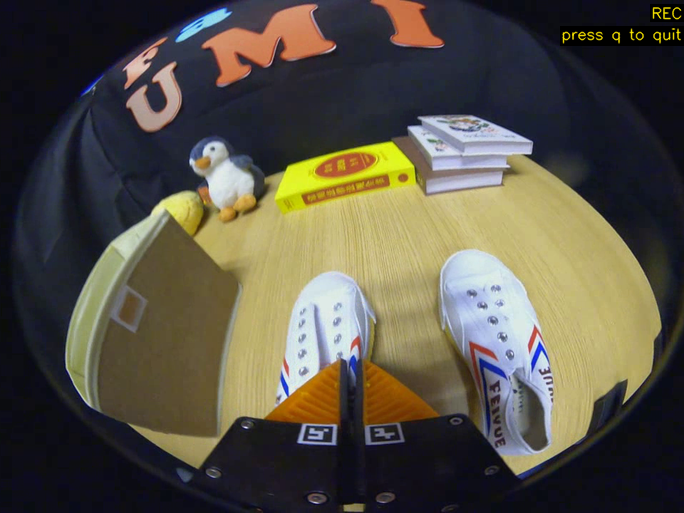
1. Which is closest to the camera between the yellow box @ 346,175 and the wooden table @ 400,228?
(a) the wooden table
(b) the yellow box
a
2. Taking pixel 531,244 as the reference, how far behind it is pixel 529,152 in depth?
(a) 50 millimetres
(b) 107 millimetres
a
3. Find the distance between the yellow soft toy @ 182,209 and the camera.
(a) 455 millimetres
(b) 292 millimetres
a
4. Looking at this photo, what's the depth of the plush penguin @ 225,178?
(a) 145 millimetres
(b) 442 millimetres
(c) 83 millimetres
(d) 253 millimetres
b
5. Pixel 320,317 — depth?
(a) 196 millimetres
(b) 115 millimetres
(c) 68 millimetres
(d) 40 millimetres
a
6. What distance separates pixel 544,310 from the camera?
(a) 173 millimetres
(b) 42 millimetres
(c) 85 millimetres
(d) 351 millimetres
a
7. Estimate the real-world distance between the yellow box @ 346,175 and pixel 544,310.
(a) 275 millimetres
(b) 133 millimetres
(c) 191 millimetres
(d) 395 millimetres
d
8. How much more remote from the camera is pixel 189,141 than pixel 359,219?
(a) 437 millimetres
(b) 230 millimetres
b
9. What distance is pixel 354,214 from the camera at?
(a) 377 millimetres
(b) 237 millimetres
a
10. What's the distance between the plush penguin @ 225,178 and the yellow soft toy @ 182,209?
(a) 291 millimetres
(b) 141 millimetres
b
